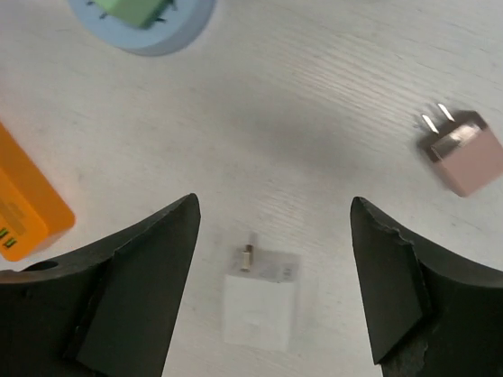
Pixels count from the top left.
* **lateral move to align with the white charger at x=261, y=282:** 13 mm left
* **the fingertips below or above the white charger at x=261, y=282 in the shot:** above
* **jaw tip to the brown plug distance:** 144 mm
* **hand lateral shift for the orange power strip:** 188 mm left
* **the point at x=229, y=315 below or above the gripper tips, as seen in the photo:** below
